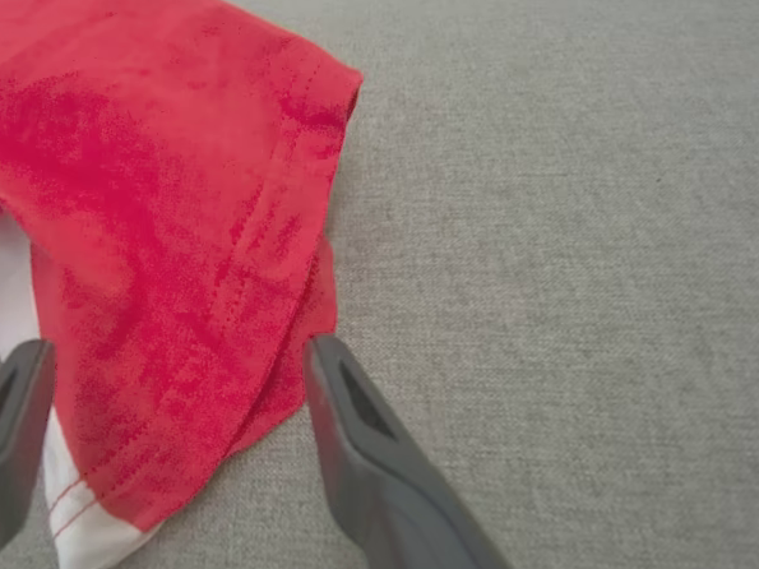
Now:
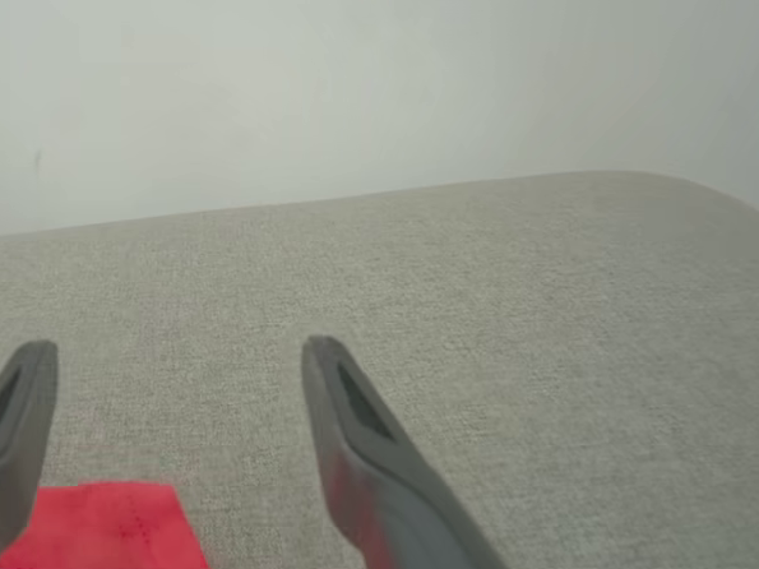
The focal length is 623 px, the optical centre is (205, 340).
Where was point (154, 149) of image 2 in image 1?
out of view
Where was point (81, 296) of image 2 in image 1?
[343, 20]
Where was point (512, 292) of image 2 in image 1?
out of view
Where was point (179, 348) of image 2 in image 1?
[472, 54]
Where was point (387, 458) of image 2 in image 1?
on the gripper
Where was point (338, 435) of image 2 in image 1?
on the gripper
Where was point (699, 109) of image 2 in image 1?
out of view
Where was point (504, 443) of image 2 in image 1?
out of view
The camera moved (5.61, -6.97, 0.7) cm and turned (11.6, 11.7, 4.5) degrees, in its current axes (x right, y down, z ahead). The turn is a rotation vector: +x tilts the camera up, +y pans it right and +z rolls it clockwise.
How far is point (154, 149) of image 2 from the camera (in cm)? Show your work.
In image 1: out of view, so can't triangulate
Depth ≈ 56.8 cm
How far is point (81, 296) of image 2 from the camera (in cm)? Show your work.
In image 1: (343, 20)
Lens distortion: small
With the camera's turn undone = (343, 20) rotated by (-11.6, -11.7, -4.5) degrees = (190, 167)
Shift in y = 167 - 296 = -129 px
Pixels from centre = 167 - 340 = -173 px
Depth = (focal length × move down - pixels from centre × move ahead) / shift = (623 × (-6.97) - (-173) × 0.7) / (-129) = (-4342.31 - (-121.1)) / (-129) = -4221.21 / (-129) = 32.7 cm
